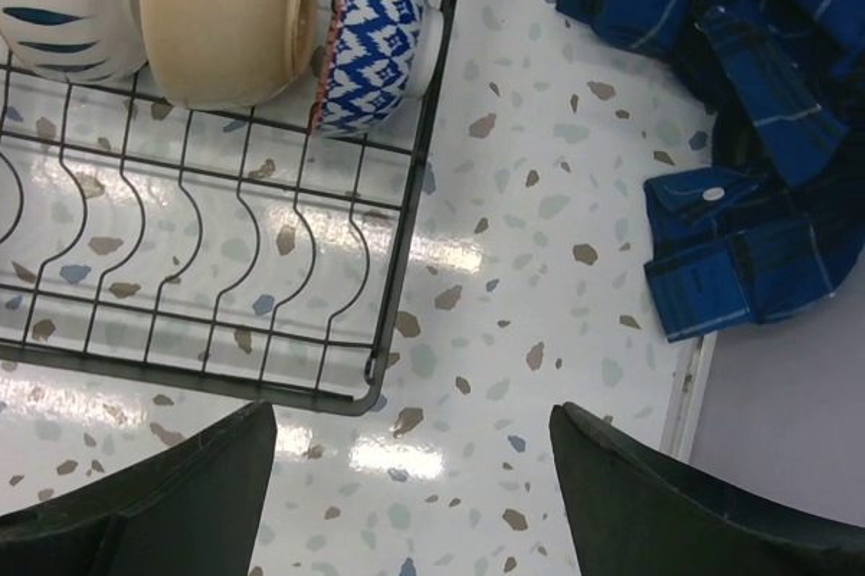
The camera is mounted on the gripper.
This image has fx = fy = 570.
From the end effector fingertips to the blue-and-white patterned bowl located at x=383, y=33 it is 7.9 inches.
The scene depth at the blue shirt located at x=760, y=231 is 14.5 inches.
The distance from the fingertips to the dish rack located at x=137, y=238 is 11.5 inches.
Horizontally, the blue shirt is offset from the gripper to the right.
